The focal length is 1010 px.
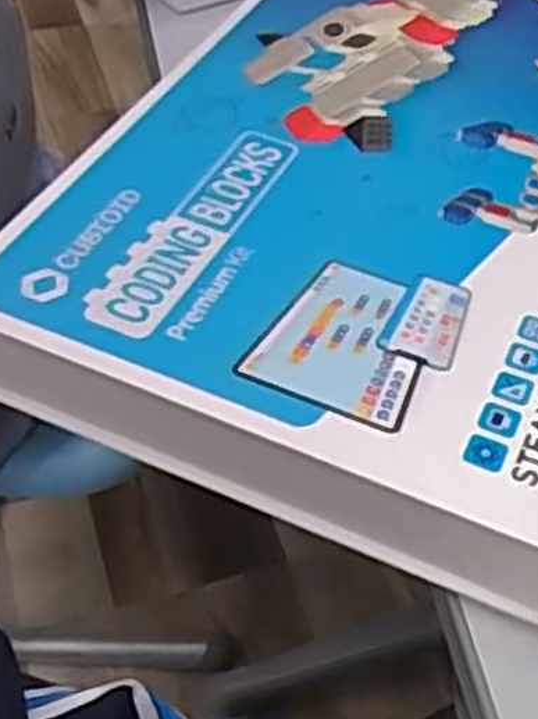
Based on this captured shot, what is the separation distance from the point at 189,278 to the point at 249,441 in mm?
97

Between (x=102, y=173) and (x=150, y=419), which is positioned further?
(x=102, y=173)

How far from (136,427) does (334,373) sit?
91 millimetres

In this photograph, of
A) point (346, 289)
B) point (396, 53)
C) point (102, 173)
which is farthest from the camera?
point (396, 53)

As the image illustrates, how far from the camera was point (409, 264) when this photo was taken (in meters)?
0.492

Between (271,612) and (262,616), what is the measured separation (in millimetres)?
12

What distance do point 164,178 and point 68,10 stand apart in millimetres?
1492

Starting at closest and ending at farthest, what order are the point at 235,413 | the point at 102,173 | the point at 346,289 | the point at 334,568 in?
the point at 235,413
the point at 346,289
the point at 102,173
the point at 334,568

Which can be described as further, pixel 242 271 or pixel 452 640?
pixel 242 271

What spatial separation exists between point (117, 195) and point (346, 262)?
12.1cm

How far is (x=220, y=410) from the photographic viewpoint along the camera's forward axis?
42.0 cm

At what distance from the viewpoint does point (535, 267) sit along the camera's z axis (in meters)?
0.493

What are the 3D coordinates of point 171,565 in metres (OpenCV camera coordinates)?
(-0.107, 0.229, 1.120)

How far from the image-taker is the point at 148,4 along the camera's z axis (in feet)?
2.456

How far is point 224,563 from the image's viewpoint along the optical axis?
3.675 feet

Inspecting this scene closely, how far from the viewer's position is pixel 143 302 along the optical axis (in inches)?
18.20

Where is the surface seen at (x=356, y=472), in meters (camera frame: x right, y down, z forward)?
(0.036, 0.046, 0.404)

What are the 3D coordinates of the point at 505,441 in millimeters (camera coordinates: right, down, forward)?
(99, 34, 416)

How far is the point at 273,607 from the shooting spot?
3.638 feet

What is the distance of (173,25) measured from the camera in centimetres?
74.5

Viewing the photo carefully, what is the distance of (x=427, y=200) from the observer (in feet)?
1.717

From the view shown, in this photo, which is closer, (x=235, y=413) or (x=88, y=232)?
(x=235, y=413)

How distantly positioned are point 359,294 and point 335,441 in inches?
3.43
